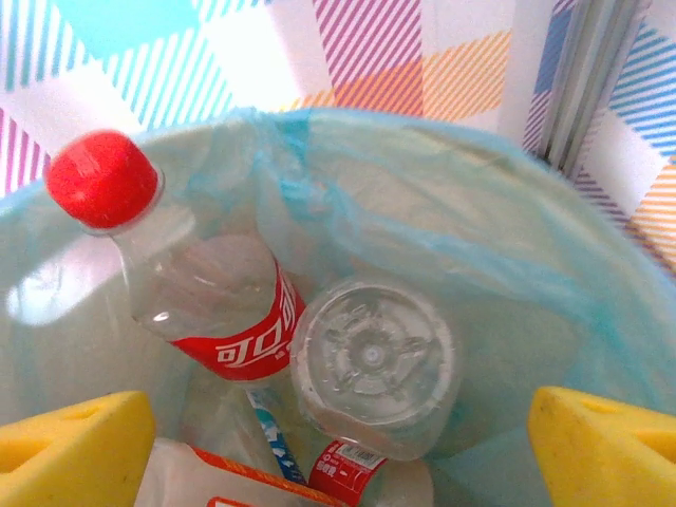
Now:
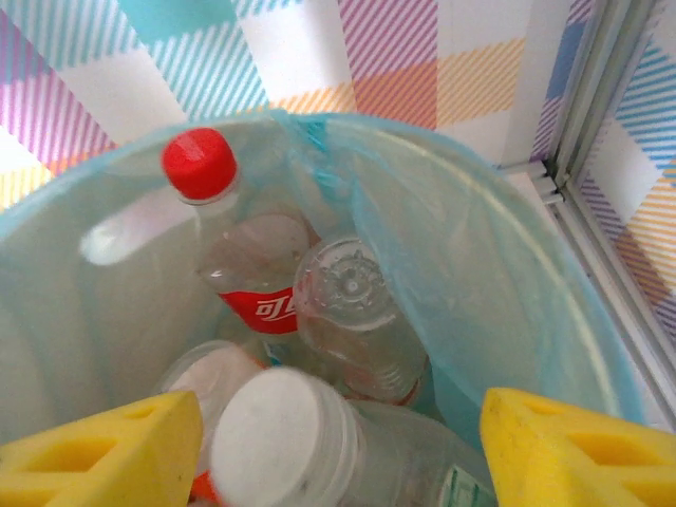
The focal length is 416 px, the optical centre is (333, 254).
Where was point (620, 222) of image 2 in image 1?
[624, 215]
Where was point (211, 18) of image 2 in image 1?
[173, 27]
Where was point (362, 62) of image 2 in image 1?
[343, 66]
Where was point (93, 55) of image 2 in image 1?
[35, 77]
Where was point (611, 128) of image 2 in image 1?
[604, 118]
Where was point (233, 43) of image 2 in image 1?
[199, 54]
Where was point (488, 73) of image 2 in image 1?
[475, 70]
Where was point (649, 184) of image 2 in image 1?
[653, 173]
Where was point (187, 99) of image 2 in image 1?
[150, 120]
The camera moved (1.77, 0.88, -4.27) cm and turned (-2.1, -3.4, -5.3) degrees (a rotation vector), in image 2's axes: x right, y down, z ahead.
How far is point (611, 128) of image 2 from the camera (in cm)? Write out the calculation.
Match in image 1: (604, 118)
Lens distortion: small
Corrected for the turn = (604, 118) rotated by (2.1, 3.4, 5.3) degrees = (657, 123)
Shift in x = 657 - 611 = 46 px
Pixels from centre = 657 - 333 = 324 px
Depth = (focal length · move right - pixels from centre · move ahead) / shift = (416 · 1.77 - 324 · (-4.27)) / 46 = (736.32 - (-1383.48)) / 46 = 2119.8 / 46 = 46.1 cm
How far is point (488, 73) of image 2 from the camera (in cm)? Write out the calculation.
Match in image 1: (475, 70)
Lens distortion: small
Corrected for the turn = (475, 70) rotated by (2.1, 3.4, 5.3) degrees = (524, 63)
Shift in x = 524 - 488 = 36 px
Pixels from centre = 524 - 333 = 191 px
Depth = (focal length · move right - pixels from centre · move ahead) / shift = (416 · 1.77 - 191 · (-4.27)) / 36 = (736.32 - (-815.57)) / 36 = 1551.89 / 36 = 43.1 cm
